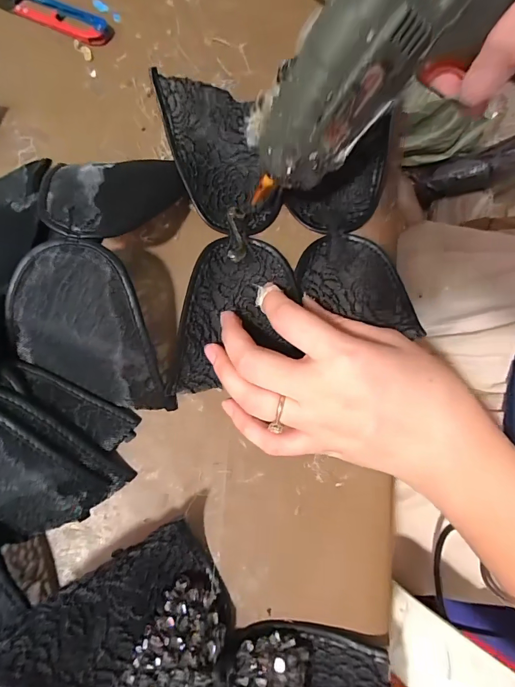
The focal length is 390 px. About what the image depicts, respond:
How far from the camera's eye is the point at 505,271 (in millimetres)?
356

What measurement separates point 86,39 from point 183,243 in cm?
19.1

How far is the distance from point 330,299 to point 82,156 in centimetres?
21.0

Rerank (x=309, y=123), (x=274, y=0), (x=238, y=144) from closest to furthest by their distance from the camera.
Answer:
(x=309, y=123)
(x=238, y=144)
(x=274, y=0)

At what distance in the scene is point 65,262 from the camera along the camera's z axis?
209mm

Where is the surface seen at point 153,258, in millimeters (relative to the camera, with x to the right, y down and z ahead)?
(-73, -60, 265)

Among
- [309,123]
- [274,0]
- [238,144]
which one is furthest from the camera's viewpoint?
[274,0]

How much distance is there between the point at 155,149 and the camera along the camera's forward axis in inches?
11.08

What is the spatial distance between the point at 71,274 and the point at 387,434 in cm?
19.1

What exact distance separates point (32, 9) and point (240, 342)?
330 mm

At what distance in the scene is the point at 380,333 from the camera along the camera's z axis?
23.3 cm

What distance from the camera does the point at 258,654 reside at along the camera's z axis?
0.211 meters

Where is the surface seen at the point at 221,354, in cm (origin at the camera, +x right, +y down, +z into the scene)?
(-2.2, 0.6, 23.3)

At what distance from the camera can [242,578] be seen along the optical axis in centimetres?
22.9

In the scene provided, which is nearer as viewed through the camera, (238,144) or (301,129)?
(301,129)

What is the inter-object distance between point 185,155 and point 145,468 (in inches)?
8.23

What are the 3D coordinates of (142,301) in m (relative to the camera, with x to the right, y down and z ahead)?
(-0.078, -0.029, 0.261)

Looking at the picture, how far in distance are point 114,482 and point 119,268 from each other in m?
0.125

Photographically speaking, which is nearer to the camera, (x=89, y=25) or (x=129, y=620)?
(x=129, y=620)

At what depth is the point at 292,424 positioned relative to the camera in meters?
0.215

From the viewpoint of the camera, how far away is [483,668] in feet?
0.901

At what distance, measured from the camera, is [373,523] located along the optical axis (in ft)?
0.784

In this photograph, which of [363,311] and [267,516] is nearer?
[267,516]
